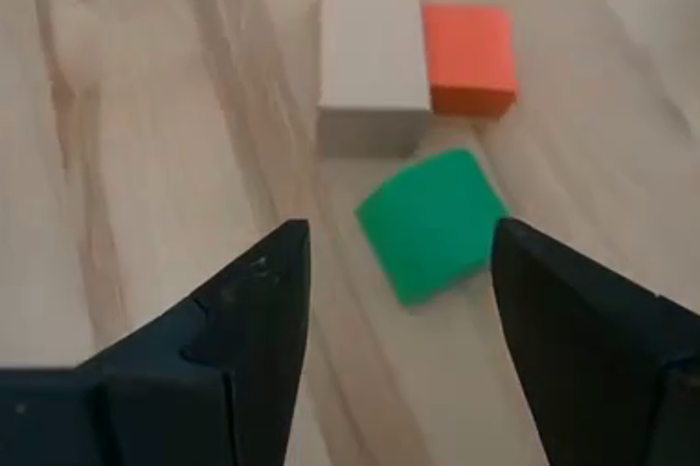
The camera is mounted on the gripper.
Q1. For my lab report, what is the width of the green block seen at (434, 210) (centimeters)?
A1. ~3.4 centimeters

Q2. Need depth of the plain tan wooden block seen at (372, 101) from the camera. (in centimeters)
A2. ~14.8 centimeters

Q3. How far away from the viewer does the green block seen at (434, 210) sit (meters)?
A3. ~0.147 meters

